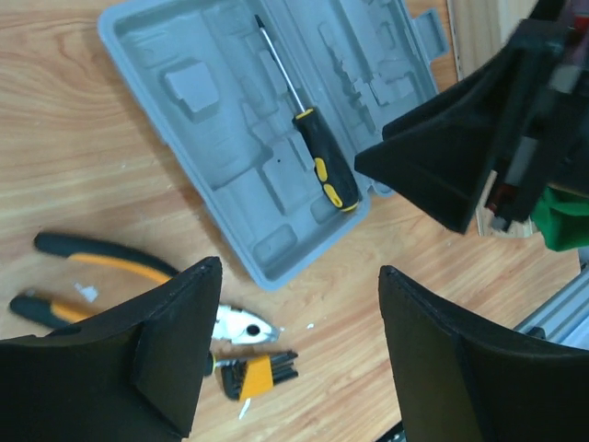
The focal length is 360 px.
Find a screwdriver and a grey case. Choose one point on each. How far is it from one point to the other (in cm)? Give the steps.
Screwdriver: at (332, 169), depth ≈ 27.6 cm
Grey case: at (195, 63), depth ≈ 23.1 cm
Gap in the image plane ≈ 11.2 cm
Depth gap = 27.6 − 23.1 = 4.5 cm
Straight-line distance = √(gap in the image plane² + depth gap²) = √(11.2² + 4.5²) = 12.1 cm
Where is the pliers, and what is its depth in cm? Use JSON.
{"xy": [237, 326], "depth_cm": 24.8}
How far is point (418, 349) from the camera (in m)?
0.094
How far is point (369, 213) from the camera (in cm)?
33.0
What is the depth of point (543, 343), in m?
0.069
